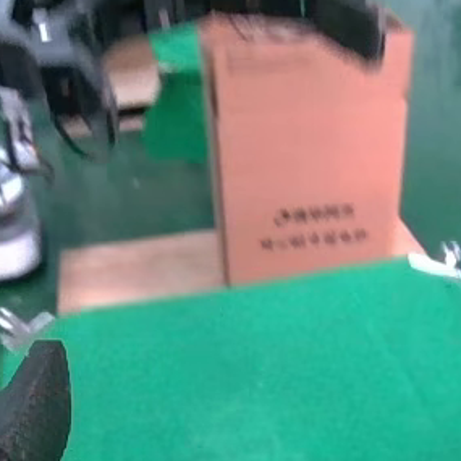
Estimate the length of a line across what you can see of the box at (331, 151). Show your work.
Physical span ≈ 40.4 cm
Edge pixels: (209, 151), (403, 151)
Apparent span = 403 - 209 = 194 px
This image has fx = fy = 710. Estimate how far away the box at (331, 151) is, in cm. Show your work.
Distance = focal length × physical span / apparent span = 710 × 40.4 / 194 = 147.9 cm
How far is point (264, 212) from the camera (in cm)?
155.0
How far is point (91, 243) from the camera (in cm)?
225.0
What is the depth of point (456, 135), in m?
2.547
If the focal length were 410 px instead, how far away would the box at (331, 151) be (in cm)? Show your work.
Distance = focal length × physical span / apparent span = 410 × 40.4 / 194 = 85.4 cm
